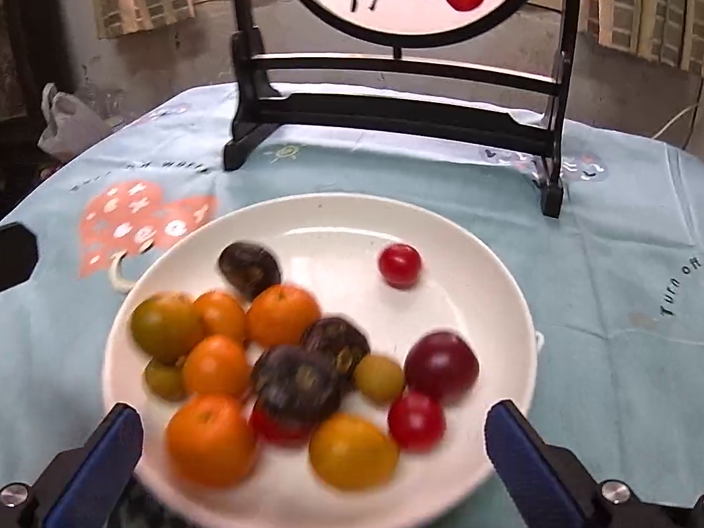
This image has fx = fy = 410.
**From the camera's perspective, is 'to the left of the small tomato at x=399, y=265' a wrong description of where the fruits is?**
no

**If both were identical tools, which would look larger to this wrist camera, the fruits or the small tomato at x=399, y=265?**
the fruits

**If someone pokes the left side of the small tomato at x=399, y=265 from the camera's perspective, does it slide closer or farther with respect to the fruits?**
farther

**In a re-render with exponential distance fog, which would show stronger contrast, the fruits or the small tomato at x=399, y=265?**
the fruits

